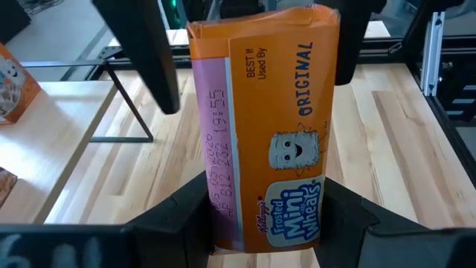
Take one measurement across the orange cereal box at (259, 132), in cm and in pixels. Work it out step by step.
True span: about 3.5 cm
Edge pixels: (202, 140), (329, 124)
Apparent span = sqrt((329 - 202)^2 + (140 - 124)^2) = 128 px
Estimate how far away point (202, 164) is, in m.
0.420
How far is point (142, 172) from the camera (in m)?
0.422
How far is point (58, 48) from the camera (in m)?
2.447
